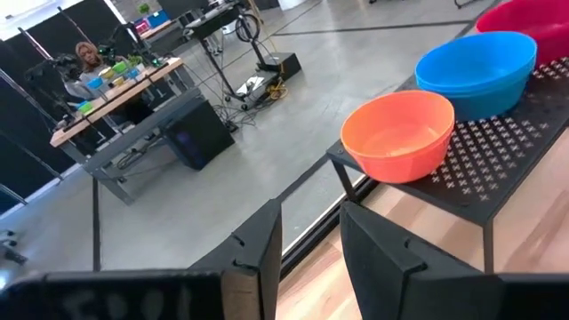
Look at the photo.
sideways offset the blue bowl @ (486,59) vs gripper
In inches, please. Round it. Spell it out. right by ten inches
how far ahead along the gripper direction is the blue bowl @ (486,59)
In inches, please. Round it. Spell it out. eleven inches
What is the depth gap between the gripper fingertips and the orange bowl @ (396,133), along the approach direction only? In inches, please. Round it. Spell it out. ten inches
